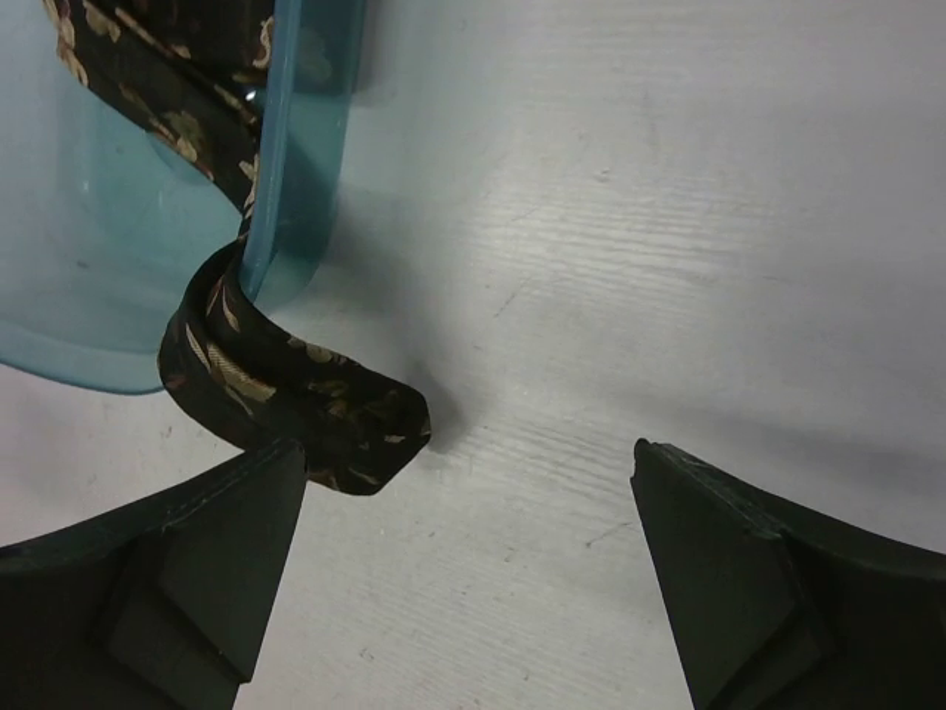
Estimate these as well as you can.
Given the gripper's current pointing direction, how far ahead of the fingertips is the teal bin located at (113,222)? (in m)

0.182

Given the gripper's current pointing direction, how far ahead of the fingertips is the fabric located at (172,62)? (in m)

0.171

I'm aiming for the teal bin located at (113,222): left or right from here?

left

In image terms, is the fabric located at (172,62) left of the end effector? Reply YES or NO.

YES

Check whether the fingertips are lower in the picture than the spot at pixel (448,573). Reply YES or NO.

NO

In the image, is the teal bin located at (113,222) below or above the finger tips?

above

